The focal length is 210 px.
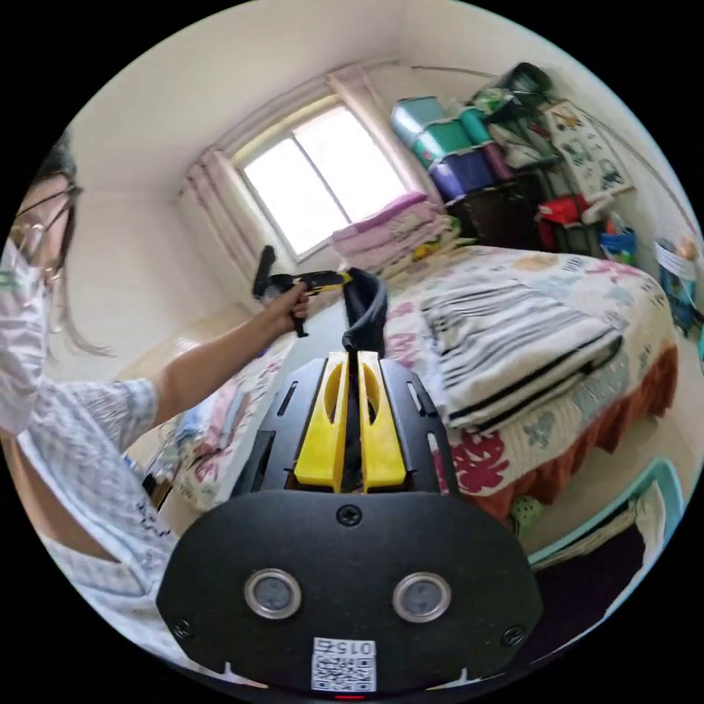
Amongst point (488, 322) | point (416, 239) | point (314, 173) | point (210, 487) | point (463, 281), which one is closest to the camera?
point (488, 322)

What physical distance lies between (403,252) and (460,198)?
0.84 metres

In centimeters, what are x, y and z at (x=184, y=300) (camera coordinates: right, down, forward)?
(-197.2, -70.0, 199.0)

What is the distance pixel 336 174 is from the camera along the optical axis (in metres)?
2.10

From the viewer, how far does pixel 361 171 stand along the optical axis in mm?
2050

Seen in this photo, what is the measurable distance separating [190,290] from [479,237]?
10.715ft

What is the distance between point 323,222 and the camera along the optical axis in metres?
2.41

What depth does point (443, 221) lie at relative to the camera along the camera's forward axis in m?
1.42

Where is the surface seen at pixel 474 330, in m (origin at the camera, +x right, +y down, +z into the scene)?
(0.306, -0.067, 0.439)

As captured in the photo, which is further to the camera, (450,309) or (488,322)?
(450,309)

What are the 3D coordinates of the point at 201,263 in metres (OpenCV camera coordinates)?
(-2.109, -1.364, 2.369)

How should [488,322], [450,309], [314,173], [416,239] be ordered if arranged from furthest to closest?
[314,173], [416,239], [450,309], [488,322]

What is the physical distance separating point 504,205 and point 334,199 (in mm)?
1996

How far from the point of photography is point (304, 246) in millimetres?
2558

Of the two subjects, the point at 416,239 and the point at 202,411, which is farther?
the point at 416,239

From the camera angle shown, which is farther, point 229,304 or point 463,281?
point 229,304

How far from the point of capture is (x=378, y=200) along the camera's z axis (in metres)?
2.21

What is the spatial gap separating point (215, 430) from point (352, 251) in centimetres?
165.8

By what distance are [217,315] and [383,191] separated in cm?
270.2

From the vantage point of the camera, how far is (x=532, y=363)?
0.934ft

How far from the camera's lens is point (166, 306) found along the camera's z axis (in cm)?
174.5

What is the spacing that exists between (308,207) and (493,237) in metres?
2.28

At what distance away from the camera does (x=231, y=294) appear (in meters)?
2.70
